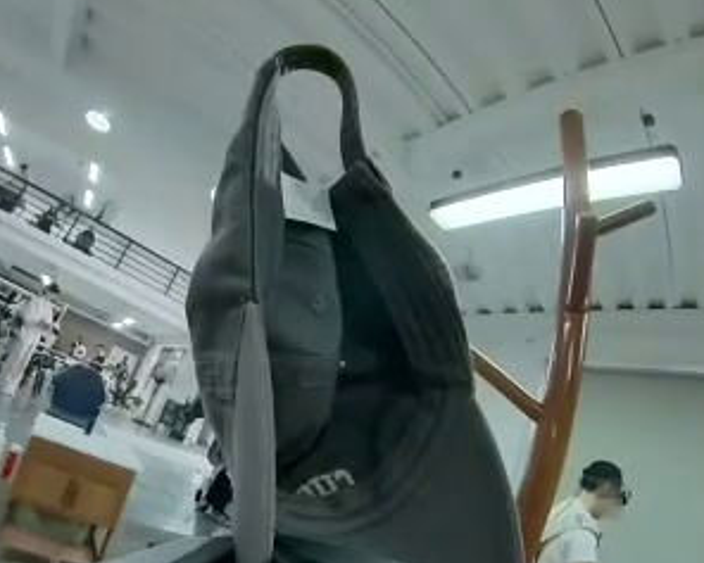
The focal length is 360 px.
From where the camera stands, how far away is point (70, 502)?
116.7 cm

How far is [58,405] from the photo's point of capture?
197.1 cm

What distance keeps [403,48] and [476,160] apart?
0.72m

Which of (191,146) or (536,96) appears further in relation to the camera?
(191,146)

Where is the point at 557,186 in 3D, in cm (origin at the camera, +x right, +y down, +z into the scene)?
(90.3, -42.9, 159.1)

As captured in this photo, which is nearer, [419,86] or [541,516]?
[541,516]

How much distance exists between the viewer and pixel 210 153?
93.26 inches

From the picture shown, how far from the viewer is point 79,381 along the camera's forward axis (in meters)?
2.17

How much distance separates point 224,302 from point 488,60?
1861 mm

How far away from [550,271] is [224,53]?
8.323 ft

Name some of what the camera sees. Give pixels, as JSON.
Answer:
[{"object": "cap", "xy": [338, 350]}]

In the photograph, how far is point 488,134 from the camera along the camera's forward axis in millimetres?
1738

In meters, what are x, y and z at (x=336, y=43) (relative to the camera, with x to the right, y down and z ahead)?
(-0.018, -1.136, 1.660)

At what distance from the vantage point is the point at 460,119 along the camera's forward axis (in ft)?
6.10

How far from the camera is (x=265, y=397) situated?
0.10m

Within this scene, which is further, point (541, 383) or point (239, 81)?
point (541, 383)

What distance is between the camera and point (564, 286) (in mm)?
380

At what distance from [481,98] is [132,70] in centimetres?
200.6
